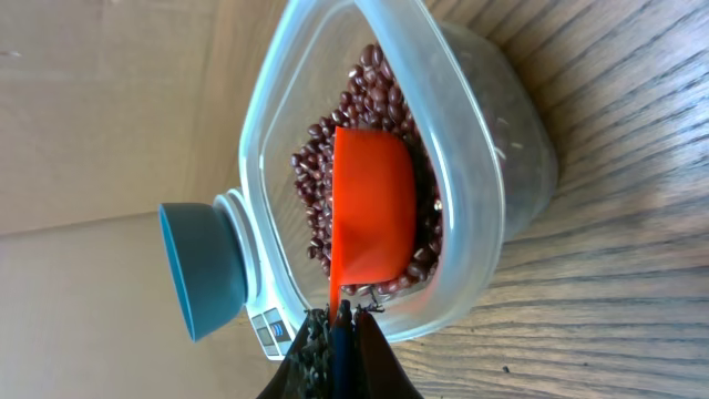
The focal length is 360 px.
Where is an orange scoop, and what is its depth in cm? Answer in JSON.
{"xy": [372, 167], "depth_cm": 12.2}
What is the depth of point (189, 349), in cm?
110.0
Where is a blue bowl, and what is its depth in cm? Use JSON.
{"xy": [203, 248], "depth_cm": 36.8}
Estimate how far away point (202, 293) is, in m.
0.361
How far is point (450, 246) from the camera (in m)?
0.084
